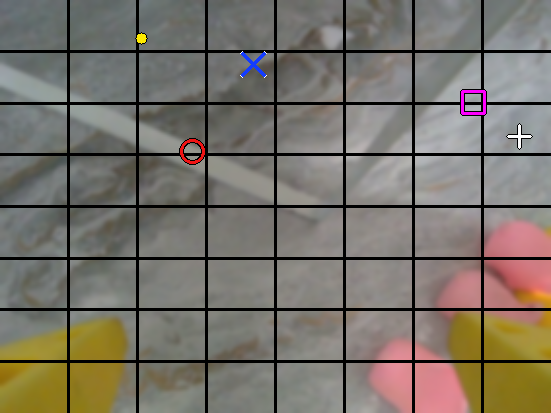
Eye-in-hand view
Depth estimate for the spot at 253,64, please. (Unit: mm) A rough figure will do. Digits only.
199
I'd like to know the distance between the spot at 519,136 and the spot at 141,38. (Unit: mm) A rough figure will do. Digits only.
238
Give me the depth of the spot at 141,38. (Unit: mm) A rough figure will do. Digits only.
194
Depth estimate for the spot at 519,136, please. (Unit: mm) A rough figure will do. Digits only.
211
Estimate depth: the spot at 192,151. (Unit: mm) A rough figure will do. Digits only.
179
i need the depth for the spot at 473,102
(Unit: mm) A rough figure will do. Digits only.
213
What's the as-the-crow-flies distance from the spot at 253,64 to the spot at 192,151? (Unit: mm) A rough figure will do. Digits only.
66
